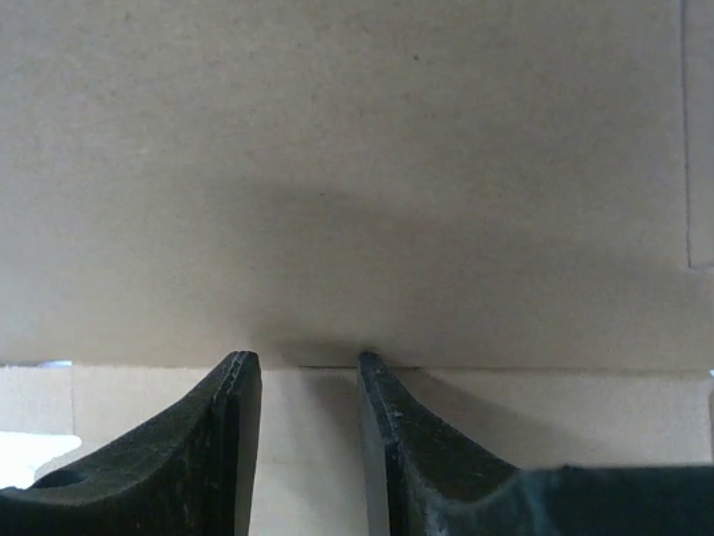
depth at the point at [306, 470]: 0.16 meters.
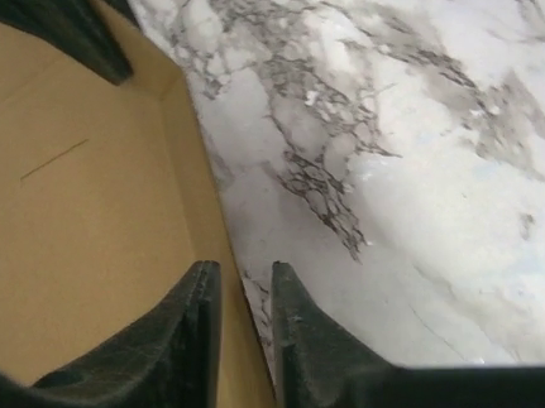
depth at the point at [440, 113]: 0.29 meters.
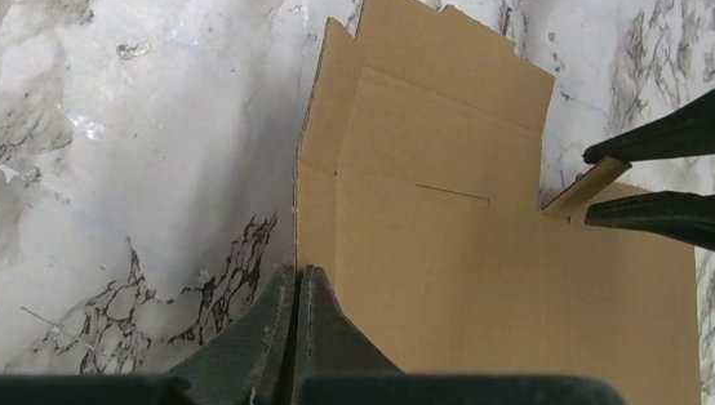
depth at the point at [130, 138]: 0.20 meters.
